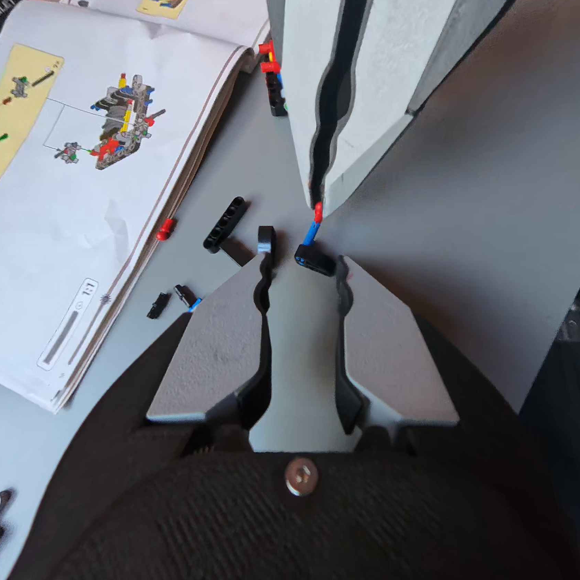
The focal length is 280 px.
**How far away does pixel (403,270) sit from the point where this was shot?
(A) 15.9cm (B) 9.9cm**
A

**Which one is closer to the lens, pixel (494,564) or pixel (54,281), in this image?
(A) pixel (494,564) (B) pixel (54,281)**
A

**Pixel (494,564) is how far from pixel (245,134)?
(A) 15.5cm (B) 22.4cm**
B

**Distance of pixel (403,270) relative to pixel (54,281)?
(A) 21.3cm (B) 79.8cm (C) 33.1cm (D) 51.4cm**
A

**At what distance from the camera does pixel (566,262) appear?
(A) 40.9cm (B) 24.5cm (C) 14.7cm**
C

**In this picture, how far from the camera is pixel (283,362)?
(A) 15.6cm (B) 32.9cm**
A

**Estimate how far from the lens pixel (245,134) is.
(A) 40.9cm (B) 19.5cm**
B

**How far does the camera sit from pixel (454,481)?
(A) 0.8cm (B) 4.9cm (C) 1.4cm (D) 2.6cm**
B

